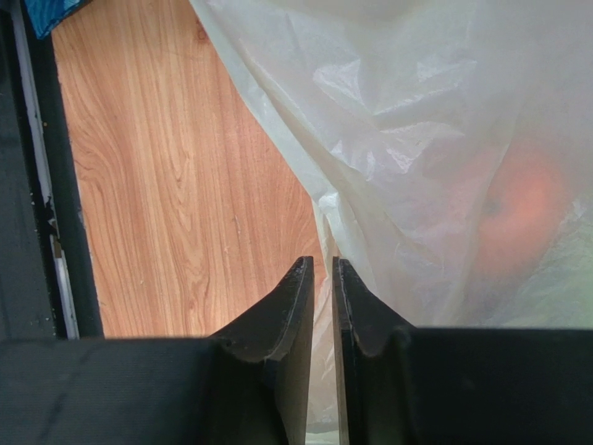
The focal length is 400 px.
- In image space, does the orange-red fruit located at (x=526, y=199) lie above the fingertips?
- Yes.
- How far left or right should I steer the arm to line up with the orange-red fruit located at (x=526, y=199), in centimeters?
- Just about 12.0 cm to the right.
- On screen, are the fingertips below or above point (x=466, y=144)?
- The fingertips appear below point (x=466, y=144) in the picture.
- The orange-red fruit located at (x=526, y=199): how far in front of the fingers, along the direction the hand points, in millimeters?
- 76 mm from the fingertips.
